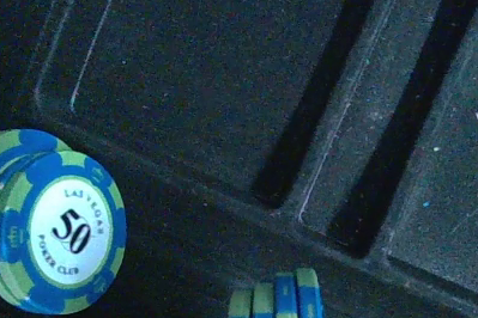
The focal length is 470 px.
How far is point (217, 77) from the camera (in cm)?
12.8
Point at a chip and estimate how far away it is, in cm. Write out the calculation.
Position in the image: (59, 226)
Opposite edges: (53, 153), (64, 314)
Apparent size = sqrt((64 - 53)**2 + (314 - 153)**2) = 161 px
True size ~ 3.8 cm
Depth = focal length * true size / apparent size = 470 * 3.8 / 161 = 11.1 cm
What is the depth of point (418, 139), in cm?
12.4
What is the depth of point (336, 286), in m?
0.132
